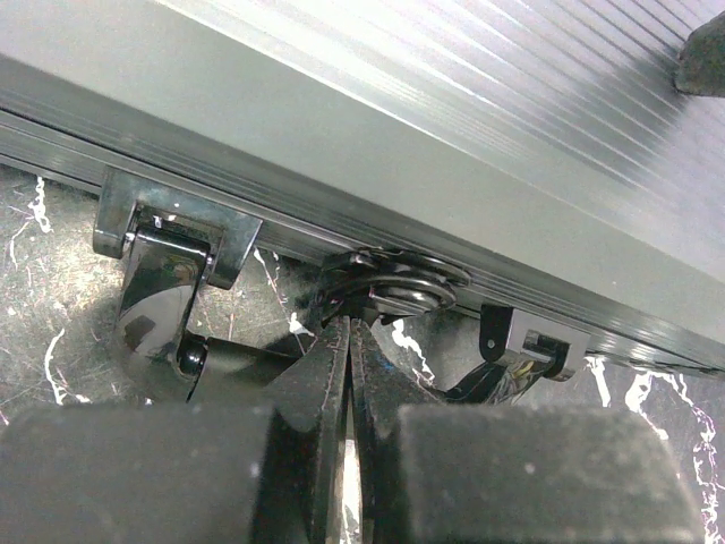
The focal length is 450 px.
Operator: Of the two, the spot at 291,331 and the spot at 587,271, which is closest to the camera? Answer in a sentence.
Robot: Looking at the spot at 291,331 and the spot at 587,271, the camera sits closer to the spot at 587,271.
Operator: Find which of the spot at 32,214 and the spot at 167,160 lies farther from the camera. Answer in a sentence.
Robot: Ranking the spot at 32,214 and the spot at 167,160 by depth, the farther comes out as the spot at 32,214.
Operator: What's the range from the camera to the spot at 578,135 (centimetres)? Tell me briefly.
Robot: The scene depth at the spot at 578,135 is 9.1 centimetres.
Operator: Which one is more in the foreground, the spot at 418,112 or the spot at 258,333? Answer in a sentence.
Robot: Comparing the spot at 418,112 with the spot at 258,333, the nearer to the camera is the spot at 418,112.
